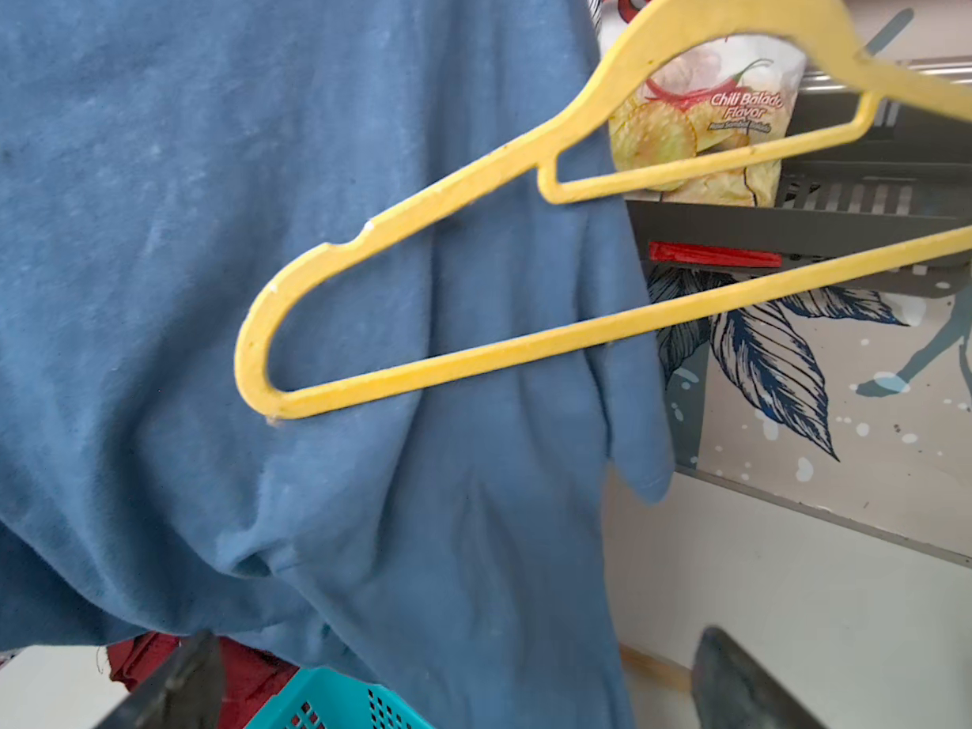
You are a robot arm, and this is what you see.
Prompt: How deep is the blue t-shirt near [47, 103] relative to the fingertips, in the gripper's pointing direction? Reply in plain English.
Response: Estimated 12.0 cm.

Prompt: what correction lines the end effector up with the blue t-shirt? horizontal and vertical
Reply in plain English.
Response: The offset is 13.1 cm to the left and 7.8 cm up.

